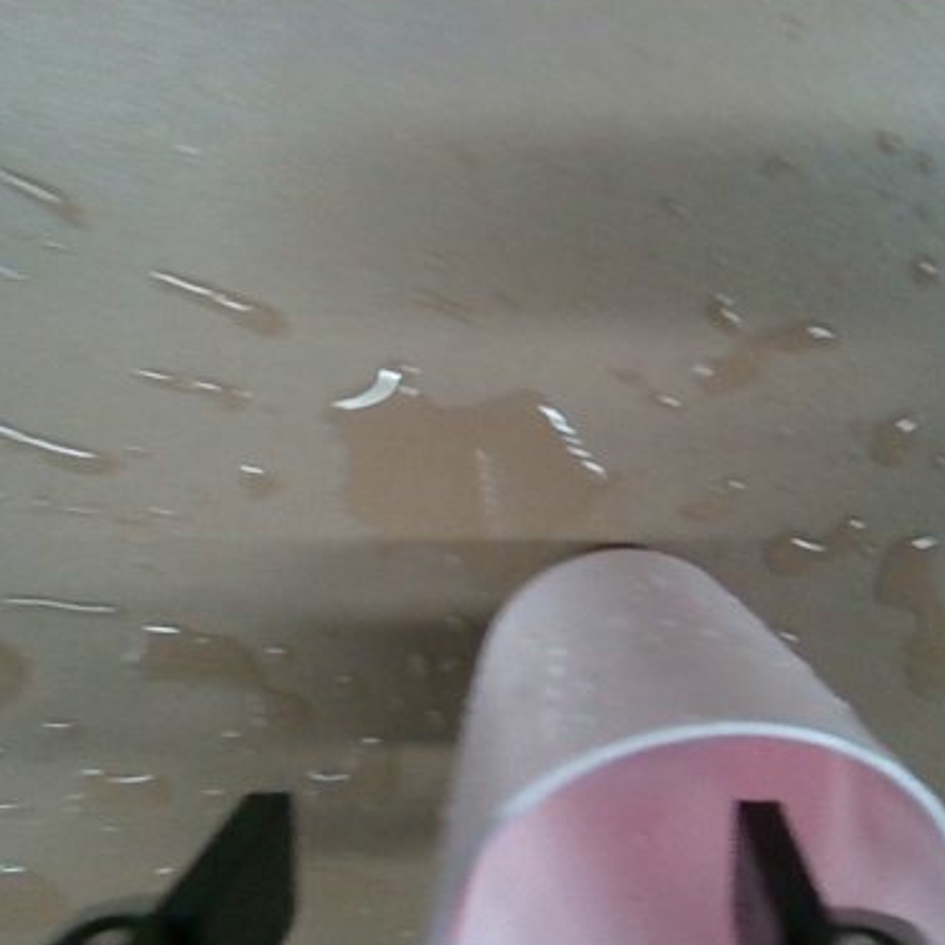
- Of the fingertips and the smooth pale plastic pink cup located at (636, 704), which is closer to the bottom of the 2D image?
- the fingertips
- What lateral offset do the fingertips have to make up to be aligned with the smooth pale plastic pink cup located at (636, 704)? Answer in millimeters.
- right: 19 millimeters
